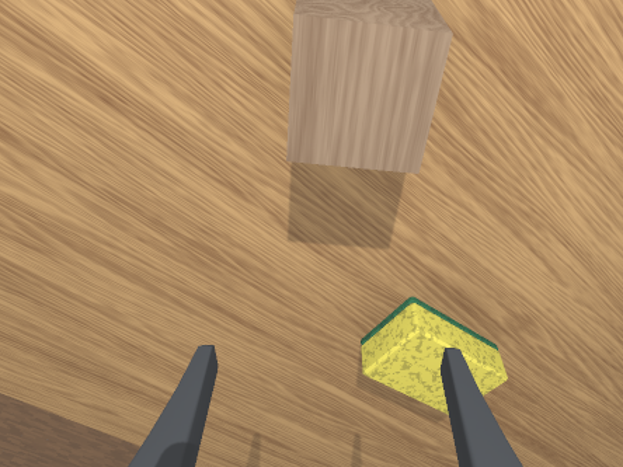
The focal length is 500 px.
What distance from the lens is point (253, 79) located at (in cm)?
27.8

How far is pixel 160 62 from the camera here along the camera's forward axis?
27.5cm

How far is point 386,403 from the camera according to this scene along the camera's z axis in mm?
447

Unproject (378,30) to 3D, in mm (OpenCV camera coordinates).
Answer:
(26, -78, 201)

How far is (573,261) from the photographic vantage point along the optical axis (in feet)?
1.128

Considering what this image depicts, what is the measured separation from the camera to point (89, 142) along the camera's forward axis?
30.3cm

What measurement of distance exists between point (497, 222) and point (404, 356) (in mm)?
115

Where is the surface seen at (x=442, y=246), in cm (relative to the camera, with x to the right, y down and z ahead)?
(9.0, 0.9, 33.9)

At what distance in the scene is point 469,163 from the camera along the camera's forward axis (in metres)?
0.302

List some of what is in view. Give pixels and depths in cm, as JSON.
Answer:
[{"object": "cube", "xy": [364, 77], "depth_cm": 21.2}, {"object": "sponge", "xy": [418, 354], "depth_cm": 35.3}]

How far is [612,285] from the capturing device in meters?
0.356

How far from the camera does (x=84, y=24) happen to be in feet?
0.870
